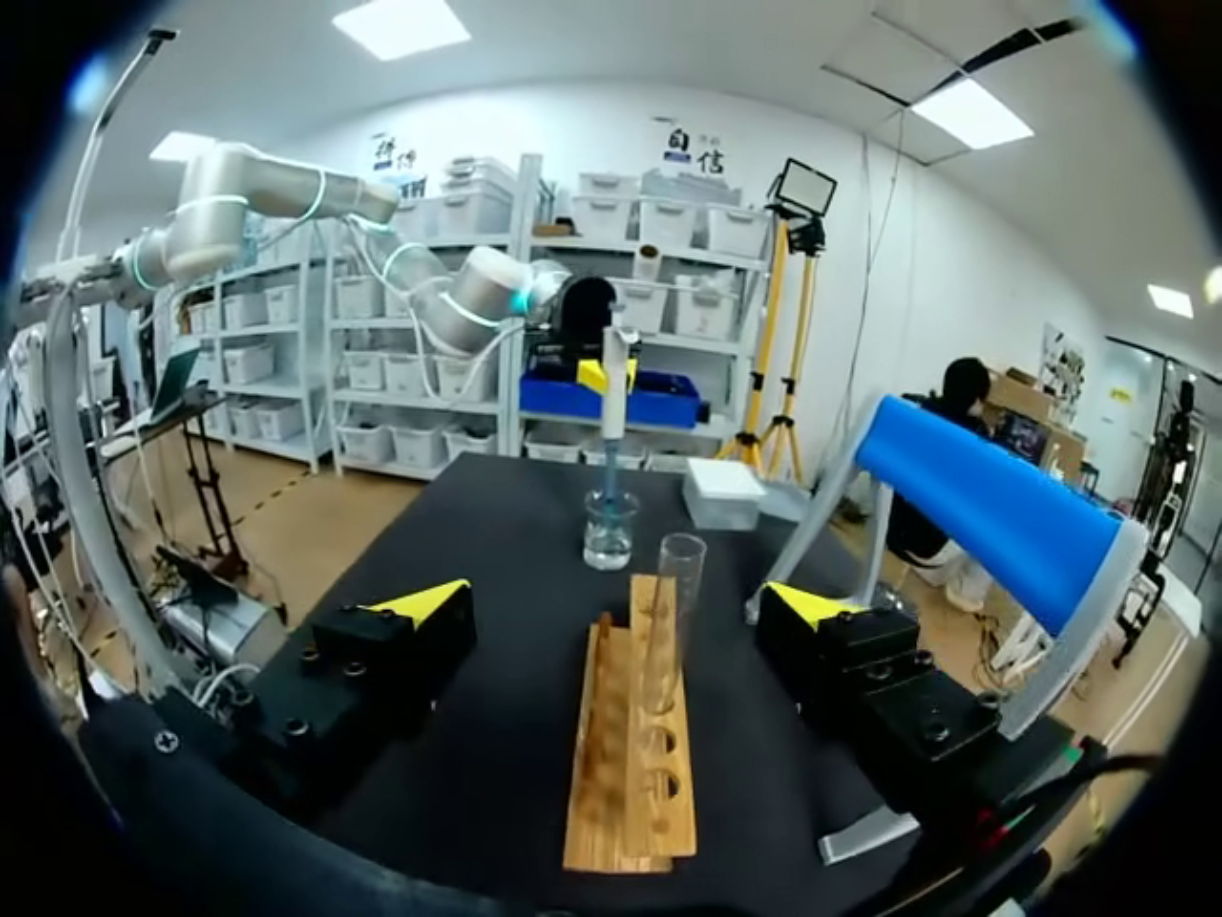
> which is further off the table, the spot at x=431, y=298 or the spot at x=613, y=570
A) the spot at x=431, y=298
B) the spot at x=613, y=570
A
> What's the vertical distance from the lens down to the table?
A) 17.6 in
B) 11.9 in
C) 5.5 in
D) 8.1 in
B
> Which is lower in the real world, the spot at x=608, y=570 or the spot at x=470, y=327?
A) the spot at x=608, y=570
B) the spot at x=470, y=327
A
